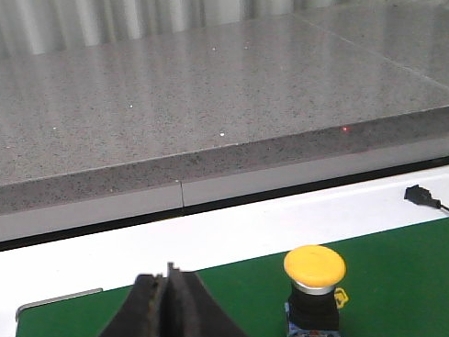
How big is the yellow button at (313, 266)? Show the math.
Physical size ≈ 3.8 cm
Edge pixels: (284, 266), (344, 266)
Apparent size = 344 - 284 = 60 px
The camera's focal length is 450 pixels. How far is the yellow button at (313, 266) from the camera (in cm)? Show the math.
Depth = focal length × physical size / apparent size = 450 × 3.8 / 60 = 28.5 cm
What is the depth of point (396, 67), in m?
0.699
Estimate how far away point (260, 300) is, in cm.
37.6
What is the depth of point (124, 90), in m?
0.774
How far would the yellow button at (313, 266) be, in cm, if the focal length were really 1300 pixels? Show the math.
Depth = focal length × physical size / apparent size = 1300 × 3.8 / 60 = 82.3 cm
